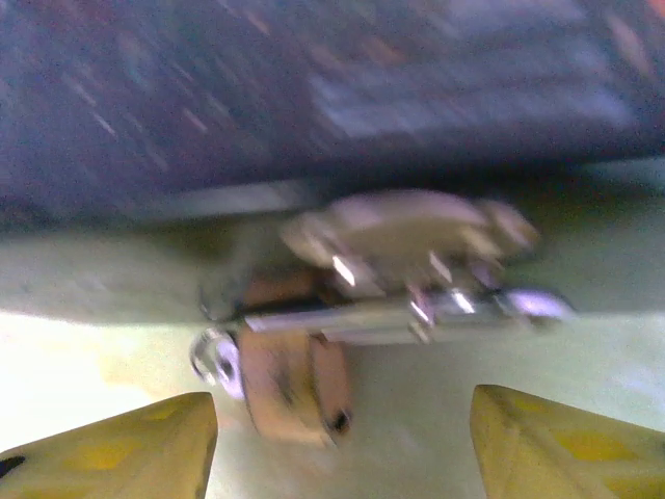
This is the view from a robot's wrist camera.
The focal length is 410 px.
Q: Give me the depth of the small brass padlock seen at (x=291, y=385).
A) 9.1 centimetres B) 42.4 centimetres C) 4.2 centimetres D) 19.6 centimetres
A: A
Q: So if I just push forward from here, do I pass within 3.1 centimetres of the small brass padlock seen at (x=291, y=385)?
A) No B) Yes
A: B
